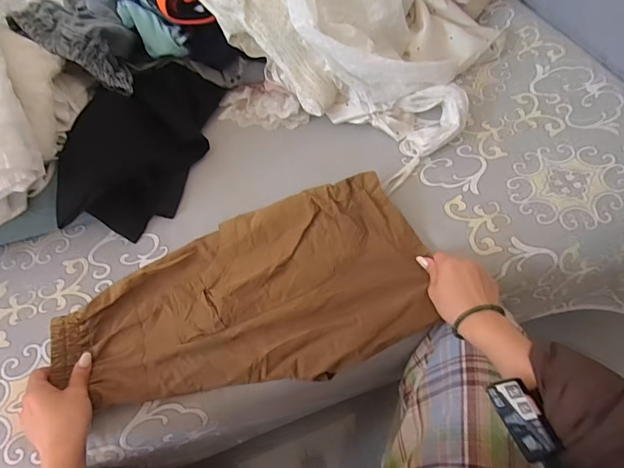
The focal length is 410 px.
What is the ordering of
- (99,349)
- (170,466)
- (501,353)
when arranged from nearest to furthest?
(501,353) < (99,349) < (170,466)

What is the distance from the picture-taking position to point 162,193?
2.076ft

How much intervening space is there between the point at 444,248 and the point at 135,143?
1.615ft

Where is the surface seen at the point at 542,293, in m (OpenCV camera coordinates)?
(0.347, 0.090, 0.647)

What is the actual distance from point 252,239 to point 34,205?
1.102 feet

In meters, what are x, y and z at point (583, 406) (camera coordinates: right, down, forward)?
(0.242, 0.155, 0.386)

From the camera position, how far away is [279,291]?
0.550 meters

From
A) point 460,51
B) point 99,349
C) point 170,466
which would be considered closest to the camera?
point 99,349

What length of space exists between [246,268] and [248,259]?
1.3 centimetres

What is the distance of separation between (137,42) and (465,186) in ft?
2.069

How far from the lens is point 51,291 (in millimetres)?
576

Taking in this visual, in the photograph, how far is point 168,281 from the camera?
1.829ft

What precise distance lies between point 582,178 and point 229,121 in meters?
0.580

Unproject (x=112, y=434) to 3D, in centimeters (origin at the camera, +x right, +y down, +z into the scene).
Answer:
(-25.3, 25.5, 49.7)

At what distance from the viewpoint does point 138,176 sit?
60.6 cm

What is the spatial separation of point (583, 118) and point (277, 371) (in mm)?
645

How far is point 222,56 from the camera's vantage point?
2.414 feet

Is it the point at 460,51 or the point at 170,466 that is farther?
the point at 460,51

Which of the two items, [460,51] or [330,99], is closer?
[330,99]

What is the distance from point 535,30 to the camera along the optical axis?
2.701 ft

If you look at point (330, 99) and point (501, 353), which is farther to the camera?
point (330, 99)

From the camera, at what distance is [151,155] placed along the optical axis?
2.030 feet

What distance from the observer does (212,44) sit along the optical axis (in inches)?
28.54
